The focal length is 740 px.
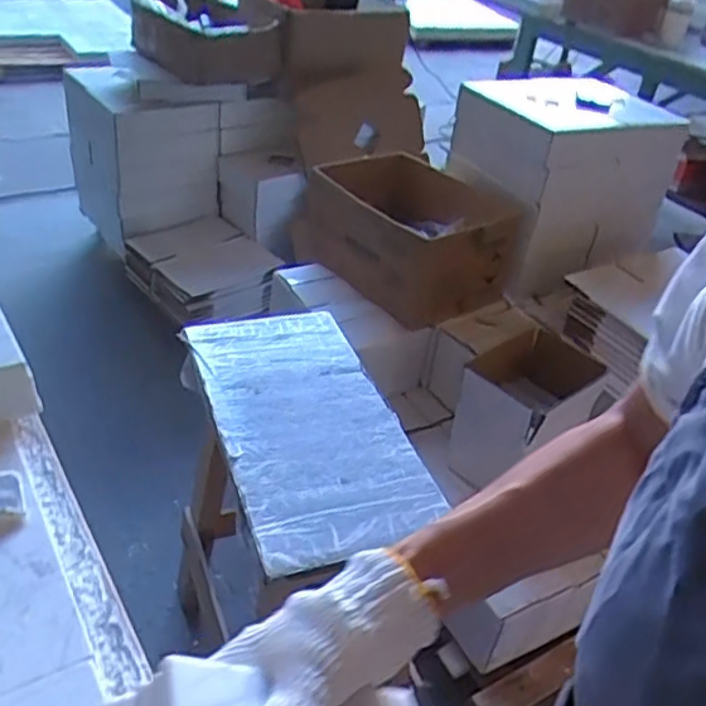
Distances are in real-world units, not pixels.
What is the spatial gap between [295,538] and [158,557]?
838mm

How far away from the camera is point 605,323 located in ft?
4.880

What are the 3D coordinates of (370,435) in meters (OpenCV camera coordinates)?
(0.023, 0.112, 1.005)

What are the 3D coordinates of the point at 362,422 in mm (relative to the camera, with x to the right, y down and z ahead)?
(13, 97, 1025)

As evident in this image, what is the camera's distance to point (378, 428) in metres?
1.017

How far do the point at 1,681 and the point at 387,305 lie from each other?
114.6cm

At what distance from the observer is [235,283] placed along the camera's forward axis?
2169 mm

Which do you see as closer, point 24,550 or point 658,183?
point 24,550

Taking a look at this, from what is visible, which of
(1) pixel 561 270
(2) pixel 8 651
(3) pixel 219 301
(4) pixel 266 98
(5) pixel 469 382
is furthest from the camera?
(4) pixel 266 98

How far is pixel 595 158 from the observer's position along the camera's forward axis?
160.4 centimetres

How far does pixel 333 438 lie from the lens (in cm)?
99.9

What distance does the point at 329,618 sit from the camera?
0.366m

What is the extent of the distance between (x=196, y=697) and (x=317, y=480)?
593mm

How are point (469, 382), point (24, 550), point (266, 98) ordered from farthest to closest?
point (266, 98) → point (469, 382) → point (24, 550)

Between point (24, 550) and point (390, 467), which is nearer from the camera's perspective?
point (24, 550)

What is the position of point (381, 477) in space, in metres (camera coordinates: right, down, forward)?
(0.036, 0.158, 0.942)

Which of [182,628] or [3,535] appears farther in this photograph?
[182,628]

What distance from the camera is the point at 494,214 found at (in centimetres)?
158.7

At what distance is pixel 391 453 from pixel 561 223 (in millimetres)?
886

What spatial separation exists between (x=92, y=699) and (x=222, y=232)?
196.3 centimetres

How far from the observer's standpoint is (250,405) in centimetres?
103.4

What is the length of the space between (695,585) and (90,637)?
1.614 feet

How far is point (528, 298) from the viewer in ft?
5.567
